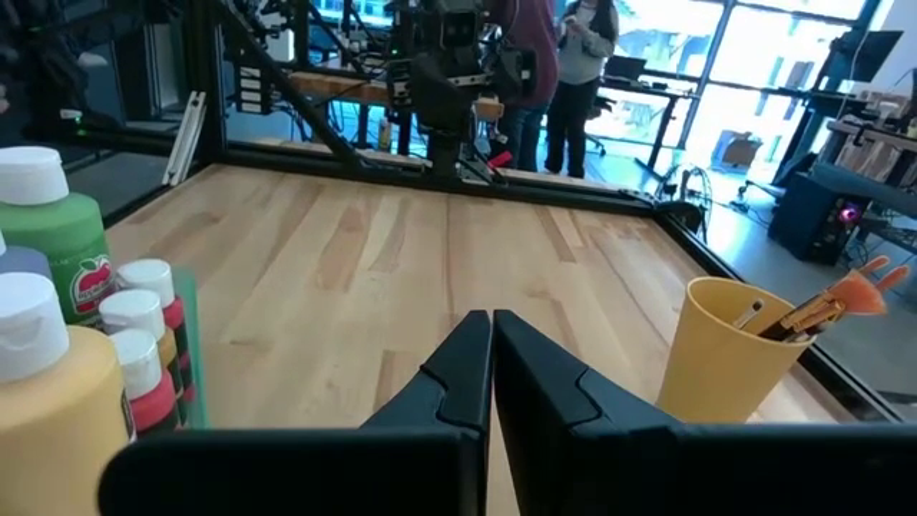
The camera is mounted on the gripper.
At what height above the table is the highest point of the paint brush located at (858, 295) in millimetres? 163 mm
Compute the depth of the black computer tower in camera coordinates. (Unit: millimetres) 3002 mm
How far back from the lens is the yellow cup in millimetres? 308 mm
